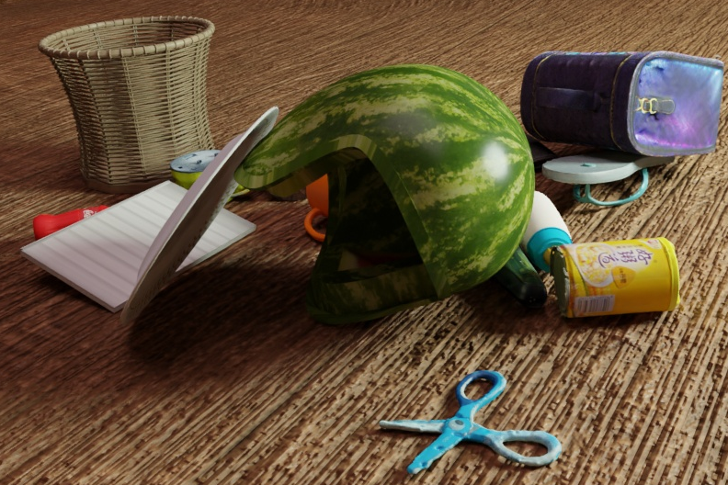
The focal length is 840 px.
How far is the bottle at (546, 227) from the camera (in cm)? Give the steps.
Edge pixels: (554, 205), (537, 269)
Real span ≈ 6.8 cm
Span in pixels = sqrt((554 - 537)^2 + (269 - 205)^2) = 66 px
Distance from the camera = focal length * real span / span in pixels = 840 * 6.8 / 66 = 86.5 cm
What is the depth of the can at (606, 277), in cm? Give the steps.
Edge pixels: (554, 282), (679, 273)
Real span ≈ 11.3 cm
Span in pixels = sqrt((679 - 554)^2 + (282 - 273)^2) = 125 px
Distance from the camera = focal length * real span / span in pixels = 840 * 11.3 / 125 = 75.9 cm
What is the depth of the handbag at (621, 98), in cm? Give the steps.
Edge pixels: (520, 98), (720, 107)
Real span ≈ 25.3 cm
Span in pixels = sqrt((720 - 520)^2 + (107 - 98)^2) = 200 px
Distance from the camera = focal length * real span / span in pixels = 840 * 25.3 / 200 = 106.3 cm
